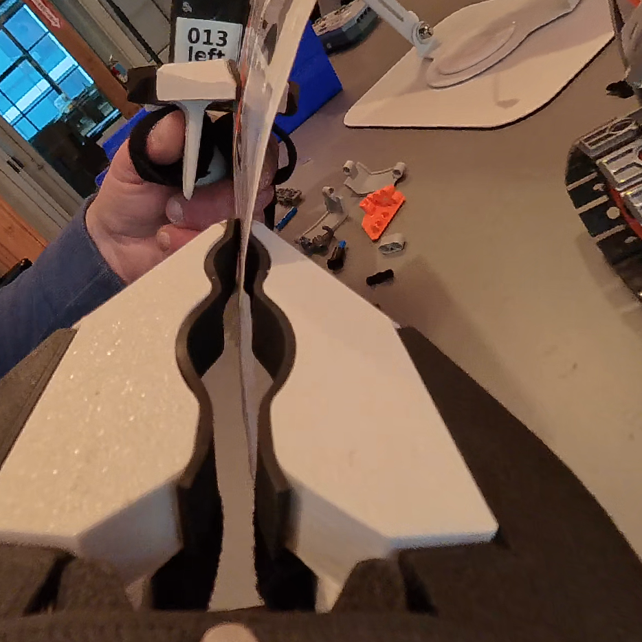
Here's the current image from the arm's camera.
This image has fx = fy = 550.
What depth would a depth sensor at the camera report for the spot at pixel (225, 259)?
Looks like 0.118 meters.
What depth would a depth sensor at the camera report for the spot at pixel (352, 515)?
Looks like 0.069 meters.
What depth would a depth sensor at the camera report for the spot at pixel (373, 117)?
Looks like 0.486 meters.
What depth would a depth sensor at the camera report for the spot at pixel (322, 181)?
Looks like 0.465 meters.
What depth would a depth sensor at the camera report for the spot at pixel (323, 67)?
Looks like 0.573 meters.
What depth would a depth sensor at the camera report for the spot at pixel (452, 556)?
Looks like 0.067 meters.
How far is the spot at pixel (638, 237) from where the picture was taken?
0.246 meters from the camera.
